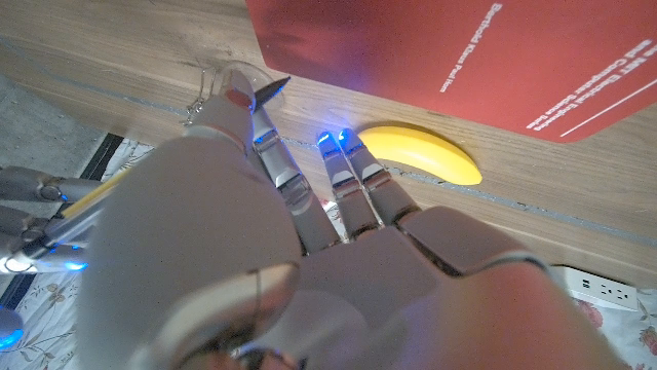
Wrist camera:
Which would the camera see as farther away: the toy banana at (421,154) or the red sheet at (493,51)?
toy banana

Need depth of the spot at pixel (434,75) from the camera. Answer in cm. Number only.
14.8

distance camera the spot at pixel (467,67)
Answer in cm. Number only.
13.6

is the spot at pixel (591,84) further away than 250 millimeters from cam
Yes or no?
No

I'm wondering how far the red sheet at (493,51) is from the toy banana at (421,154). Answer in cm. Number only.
12.9

